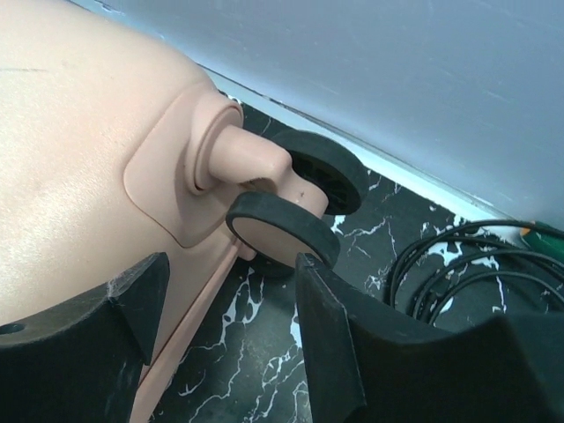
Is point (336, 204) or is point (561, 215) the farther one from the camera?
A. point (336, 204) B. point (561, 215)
B.

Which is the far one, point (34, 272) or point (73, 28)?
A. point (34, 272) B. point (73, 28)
B.

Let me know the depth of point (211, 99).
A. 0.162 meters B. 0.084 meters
A.

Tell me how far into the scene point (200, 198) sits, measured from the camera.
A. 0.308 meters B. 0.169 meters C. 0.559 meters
B.

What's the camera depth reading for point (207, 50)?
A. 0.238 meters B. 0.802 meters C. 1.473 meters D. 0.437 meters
D.

